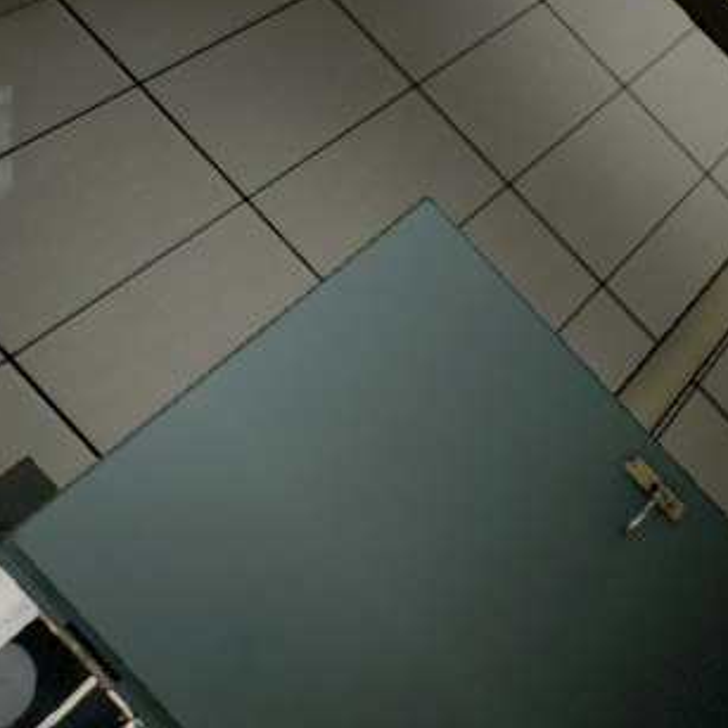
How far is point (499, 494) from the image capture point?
207 cm

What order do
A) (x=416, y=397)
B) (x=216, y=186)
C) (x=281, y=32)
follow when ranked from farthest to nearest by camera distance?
(x=281, y=32), (x=216, y=186), (x=416, y=397)

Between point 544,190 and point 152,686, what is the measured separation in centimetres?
201

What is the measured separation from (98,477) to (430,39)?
6.45 feet

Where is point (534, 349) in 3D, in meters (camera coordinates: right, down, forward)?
(0.51, -0.04, 2.22)

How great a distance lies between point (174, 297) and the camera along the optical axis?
2171 millimetres

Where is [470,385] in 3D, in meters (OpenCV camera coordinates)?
(0.31, 0.06, 2.14)

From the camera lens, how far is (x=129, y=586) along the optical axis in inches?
70.8

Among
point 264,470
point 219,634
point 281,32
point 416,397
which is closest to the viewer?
point 219,634

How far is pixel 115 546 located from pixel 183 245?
2.89ft

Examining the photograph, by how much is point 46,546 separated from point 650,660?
1581 mm

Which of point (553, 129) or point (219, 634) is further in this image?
point (553, 129)

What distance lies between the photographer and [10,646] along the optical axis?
6.30m

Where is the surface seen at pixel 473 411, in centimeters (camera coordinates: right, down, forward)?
(31, 13, 212)

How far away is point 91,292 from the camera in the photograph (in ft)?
6.91

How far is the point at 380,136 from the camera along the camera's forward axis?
2.58 metres

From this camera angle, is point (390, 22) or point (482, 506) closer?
point (482, 506)

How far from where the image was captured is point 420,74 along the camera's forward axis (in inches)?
107

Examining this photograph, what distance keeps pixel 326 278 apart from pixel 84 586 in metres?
1.01

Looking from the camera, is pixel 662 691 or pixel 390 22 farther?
pixel 390 22

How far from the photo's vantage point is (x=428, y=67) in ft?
9.00

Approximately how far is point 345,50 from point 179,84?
612 millimetres

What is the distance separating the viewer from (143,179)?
2262 mm
